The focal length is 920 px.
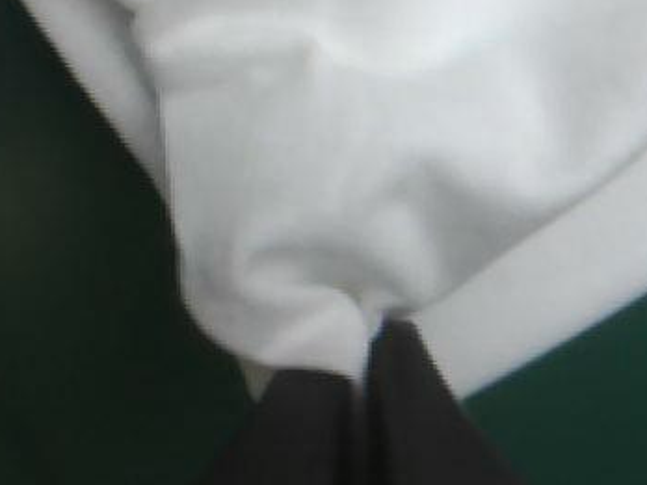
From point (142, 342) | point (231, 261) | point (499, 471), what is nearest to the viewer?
point (499, 471)

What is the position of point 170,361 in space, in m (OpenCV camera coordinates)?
(-0.025, 0.019, 0.156)

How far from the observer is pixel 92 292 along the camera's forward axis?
0.488 ft

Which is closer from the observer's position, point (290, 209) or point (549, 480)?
point (290, 209)

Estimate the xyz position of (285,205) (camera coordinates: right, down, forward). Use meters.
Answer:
(-0.005, -0.005, 0.114)

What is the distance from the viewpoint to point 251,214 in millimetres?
113

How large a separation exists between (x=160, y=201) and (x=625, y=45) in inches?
2.85

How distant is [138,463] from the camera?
163mm

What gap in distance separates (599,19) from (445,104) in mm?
26

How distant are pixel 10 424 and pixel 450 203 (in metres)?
0.08

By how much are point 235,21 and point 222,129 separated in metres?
0.01

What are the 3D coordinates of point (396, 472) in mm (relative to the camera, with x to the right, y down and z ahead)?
(7, 20, 84)

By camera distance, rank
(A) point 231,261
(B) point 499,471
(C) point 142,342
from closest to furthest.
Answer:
(B) point 499,471 < (A) point 231,261 < (C) point 142,342

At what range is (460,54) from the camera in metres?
0.12

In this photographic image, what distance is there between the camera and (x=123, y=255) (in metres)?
0.15

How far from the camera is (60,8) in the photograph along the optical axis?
0.11 metres

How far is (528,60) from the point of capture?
0.403 feet

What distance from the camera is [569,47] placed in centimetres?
12.4

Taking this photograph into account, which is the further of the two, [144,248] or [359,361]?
[144,248]

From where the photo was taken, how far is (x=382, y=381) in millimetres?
100

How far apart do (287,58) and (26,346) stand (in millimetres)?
69

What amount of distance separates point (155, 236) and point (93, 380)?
0.03m

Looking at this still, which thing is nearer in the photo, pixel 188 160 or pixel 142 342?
pixel 188 160
